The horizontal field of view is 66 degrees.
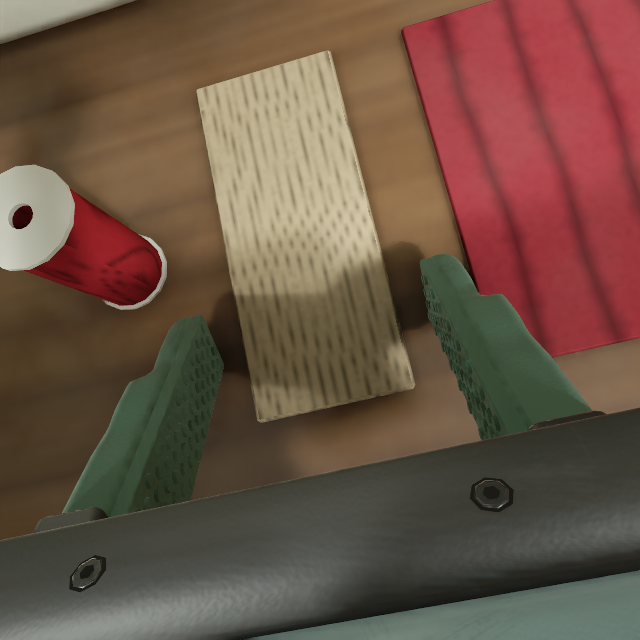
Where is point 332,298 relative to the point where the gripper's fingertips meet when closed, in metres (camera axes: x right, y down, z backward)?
(0.005, -0.005, -0.004)

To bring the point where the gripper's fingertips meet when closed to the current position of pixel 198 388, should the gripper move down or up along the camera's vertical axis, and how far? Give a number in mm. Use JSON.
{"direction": "down", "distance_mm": 20}

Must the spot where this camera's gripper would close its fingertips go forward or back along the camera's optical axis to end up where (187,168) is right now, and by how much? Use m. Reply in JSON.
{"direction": "forward", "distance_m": 0.022}

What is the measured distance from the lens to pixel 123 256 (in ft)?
0.47

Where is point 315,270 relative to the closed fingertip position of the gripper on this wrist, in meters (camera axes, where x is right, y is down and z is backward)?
(0.000, -0.014, -0.006)

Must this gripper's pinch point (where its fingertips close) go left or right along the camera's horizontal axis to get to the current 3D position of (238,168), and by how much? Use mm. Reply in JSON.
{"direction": "left", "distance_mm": 27}

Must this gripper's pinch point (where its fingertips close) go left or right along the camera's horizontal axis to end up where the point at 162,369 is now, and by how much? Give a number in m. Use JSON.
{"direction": "left", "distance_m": 0.039}

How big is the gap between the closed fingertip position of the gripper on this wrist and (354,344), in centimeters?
1.5

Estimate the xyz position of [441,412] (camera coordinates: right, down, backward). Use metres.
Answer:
(0.037, 0.028, -0.149)

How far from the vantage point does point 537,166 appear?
154 mm

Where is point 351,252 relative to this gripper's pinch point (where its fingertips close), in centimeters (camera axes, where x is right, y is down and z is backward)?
(1.1, -2.0, -0.6)

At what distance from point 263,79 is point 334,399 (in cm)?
11.3

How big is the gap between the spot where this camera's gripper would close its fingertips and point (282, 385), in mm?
24

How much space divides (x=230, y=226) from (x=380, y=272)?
2.07 inches

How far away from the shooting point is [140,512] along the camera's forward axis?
6.9 cm

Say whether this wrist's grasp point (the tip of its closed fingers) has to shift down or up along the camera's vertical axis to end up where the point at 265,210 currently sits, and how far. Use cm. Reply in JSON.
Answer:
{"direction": "up", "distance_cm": 3.5}

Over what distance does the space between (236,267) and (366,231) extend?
44 millimetres

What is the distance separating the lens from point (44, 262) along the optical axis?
0.391ft

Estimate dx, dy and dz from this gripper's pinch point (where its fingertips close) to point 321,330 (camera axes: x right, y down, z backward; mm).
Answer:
(2, 5, -3)

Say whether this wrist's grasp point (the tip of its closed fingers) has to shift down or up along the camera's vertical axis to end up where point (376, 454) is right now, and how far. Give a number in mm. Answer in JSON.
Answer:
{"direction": "down", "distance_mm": 42}
